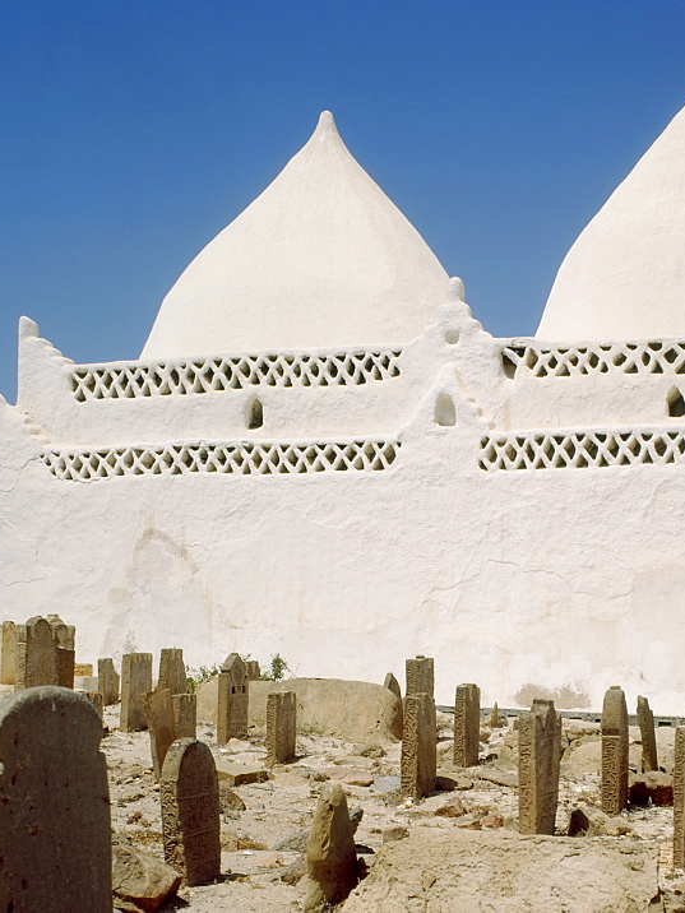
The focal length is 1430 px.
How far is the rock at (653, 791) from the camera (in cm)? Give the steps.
Endpoints: (628, 789), (672, 789)
Actual size ≈ 30.6 cm
Apparent size = 672 - 628 = 44 px
Distance = focal length × actual size / apparent size = 1430 × 30.6 / 44 = 994.5 cm
